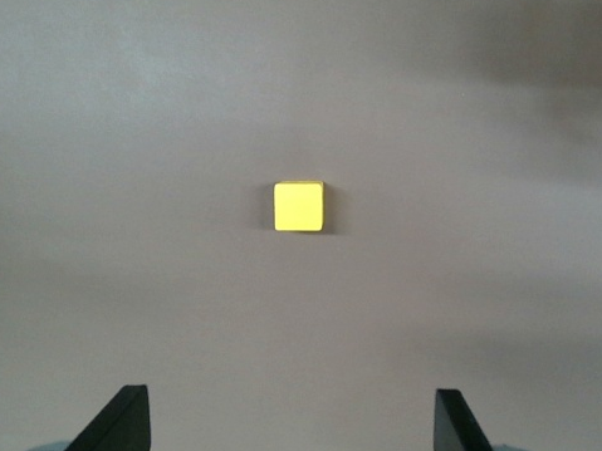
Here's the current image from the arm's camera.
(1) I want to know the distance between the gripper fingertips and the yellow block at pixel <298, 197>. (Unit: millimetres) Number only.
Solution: 358
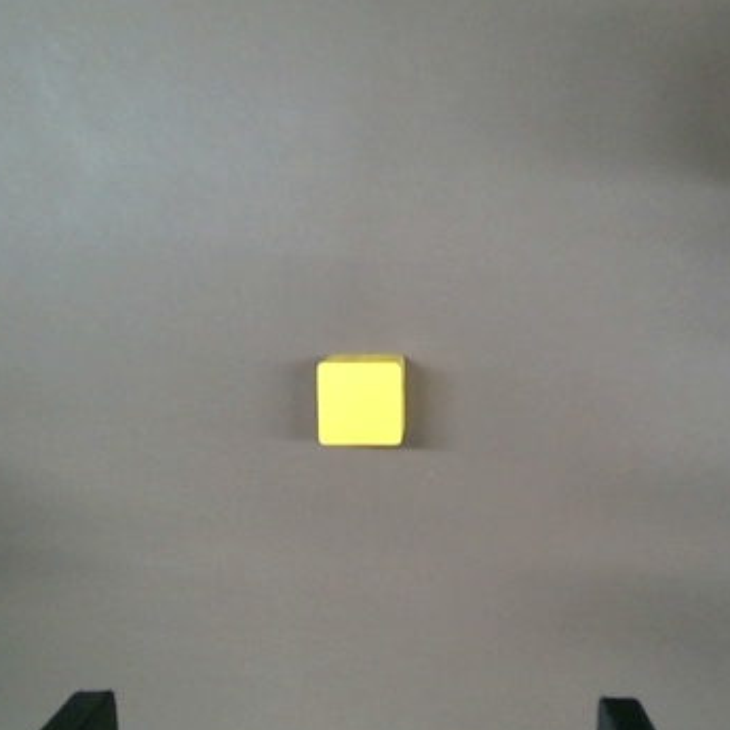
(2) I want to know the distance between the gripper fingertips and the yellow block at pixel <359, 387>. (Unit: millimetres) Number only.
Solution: 329
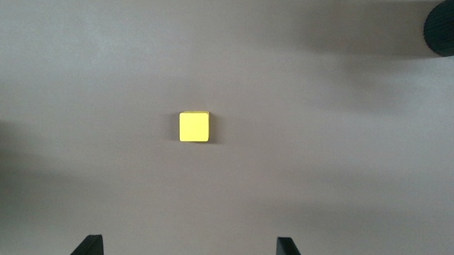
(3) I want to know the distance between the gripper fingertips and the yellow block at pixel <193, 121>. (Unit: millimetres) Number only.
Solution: 358
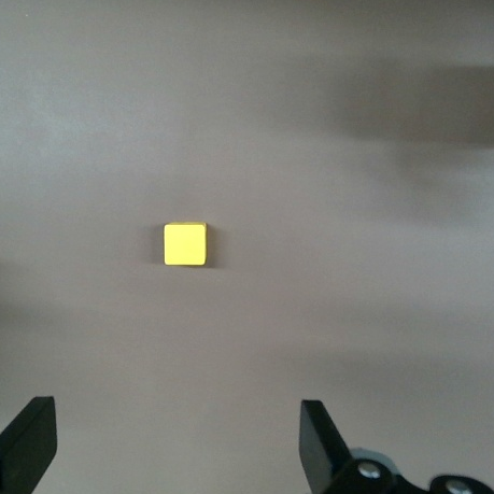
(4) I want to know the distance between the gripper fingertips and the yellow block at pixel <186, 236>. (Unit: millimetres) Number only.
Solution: 358
